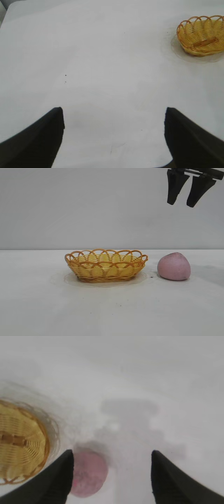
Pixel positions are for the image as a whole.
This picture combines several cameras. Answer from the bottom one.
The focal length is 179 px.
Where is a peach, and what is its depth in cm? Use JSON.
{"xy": [90, 473], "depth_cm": 22.9}
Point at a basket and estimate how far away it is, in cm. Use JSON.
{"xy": [21, 446], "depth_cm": 27.1}
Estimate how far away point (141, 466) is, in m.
0.264
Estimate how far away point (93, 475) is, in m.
0.229
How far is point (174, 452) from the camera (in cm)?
26.1
